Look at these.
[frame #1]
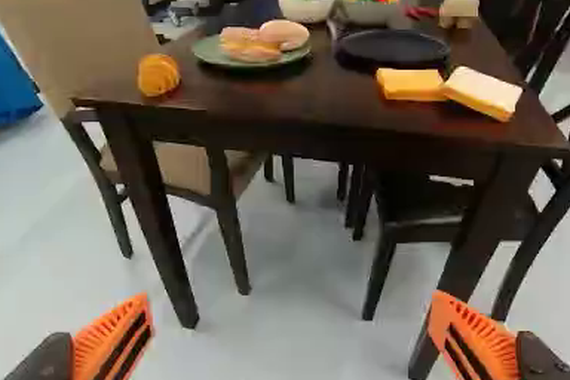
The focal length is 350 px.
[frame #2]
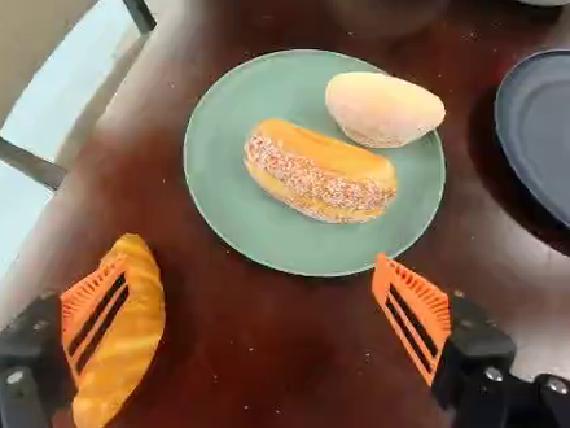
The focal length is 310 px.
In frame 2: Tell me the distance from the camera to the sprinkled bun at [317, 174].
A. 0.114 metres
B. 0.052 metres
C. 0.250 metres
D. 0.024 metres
C.
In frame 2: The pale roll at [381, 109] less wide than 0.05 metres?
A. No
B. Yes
A.
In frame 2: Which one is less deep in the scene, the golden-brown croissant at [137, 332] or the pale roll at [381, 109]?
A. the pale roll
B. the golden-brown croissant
B.
